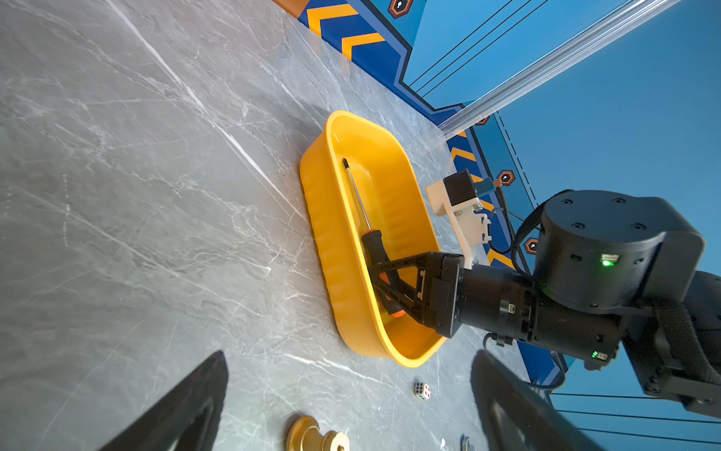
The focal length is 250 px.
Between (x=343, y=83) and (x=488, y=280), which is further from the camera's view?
(x=343, y=83)

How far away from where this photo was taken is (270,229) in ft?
0.771

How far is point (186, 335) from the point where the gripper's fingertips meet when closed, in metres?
0.129

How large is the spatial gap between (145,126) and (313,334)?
20.6cm

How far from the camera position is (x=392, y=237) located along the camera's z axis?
0.365 metres

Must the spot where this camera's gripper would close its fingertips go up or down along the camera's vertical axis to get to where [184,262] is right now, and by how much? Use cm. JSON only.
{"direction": "up", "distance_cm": 2.5}

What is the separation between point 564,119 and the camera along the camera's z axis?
2.188 ft

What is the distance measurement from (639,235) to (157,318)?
0.954ft

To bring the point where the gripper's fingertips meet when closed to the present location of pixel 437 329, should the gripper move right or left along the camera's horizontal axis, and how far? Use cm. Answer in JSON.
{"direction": "right", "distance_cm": 7.6}

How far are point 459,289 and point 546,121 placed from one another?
0.706 meters

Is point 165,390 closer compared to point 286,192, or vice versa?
point 165,390

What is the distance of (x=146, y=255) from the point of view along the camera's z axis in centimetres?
16.2

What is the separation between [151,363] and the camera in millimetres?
148

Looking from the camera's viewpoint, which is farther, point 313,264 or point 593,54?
point 593,54

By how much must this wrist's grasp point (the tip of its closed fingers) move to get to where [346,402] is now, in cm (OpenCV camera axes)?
(-0.6, 10.5, 13.9)

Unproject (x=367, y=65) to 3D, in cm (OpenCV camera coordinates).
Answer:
(3.2, -31.8, 54.8)

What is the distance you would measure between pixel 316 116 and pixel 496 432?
0.340 m

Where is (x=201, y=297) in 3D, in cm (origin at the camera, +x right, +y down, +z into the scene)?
(-10.6, 4.9, 17.7)

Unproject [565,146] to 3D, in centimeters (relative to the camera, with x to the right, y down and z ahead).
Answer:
(55.9, -18.5, 66.2)

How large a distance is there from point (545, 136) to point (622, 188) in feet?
0.675

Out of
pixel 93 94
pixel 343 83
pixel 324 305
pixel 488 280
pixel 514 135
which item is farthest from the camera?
pixel 514 135

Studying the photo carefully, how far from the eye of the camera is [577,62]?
65.7 cm

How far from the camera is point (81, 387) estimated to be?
0.415 ft

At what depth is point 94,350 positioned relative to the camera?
134 millimetres

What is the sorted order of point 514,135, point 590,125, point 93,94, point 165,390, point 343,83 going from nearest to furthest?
point 165,390 → point 93,94 → point 343,83 → point 590,125 → point 514,135

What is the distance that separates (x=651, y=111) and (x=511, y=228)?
368 millimetres

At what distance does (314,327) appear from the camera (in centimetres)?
23.4
